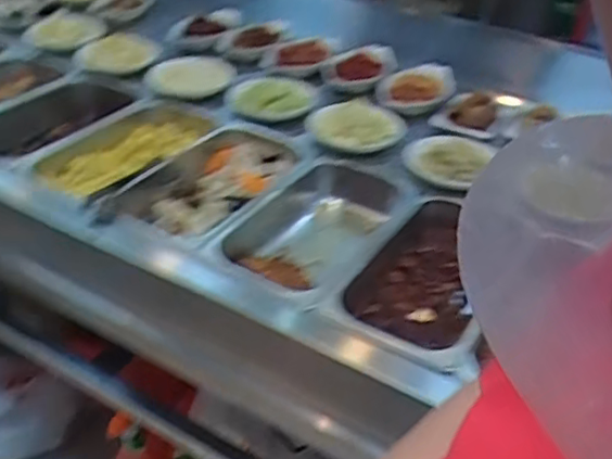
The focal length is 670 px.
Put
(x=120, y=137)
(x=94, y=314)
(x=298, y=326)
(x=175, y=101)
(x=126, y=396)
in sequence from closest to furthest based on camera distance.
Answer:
(x=298, y=326)
(x=94, y=314)
(x=126, y=396)
(x=120, y=137)
(x=175, y=101)

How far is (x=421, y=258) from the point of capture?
912 mm

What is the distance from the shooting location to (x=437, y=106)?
3.979 ft

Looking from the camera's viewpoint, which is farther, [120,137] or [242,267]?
[120,137]

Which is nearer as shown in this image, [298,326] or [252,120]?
[298,326]

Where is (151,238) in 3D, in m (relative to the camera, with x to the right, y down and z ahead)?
(-0.210, 0.012, 0.914)

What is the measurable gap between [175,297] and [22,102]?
0.694m

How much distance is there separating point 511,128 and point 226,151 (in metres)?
0.484

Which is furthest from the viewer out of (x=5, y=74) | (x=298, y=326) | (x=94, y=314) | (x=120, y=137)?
(x=5, y=74)

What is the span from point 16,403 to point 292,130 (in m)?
0.878

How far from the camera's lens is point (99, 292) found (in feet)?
2.940

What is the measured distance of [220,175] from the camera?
3.525 feet

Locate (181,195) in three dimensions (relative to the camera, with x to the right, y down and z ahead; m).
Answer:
(-0.189, -0.051, 1.025)

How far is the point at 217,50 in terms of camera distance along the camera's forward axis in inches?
59.93

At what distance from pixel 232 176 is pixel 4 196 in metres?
0.334

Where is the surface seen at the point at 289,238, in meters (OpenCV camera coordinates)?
(-0.024, 0.013, 0.977)

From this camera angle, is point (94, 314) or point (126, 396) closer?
point (94, 314)

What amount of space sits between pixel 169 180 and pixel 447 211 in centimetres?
41.4

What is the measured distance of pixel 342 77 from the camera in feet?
4.325

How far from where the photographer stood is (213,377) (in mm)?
879

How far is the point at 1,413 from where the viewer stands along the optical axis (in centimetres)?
146.7

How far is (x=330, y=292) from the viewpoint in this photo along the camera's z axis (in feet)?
2.597

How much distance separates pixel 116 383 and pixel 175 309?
0.952 ft
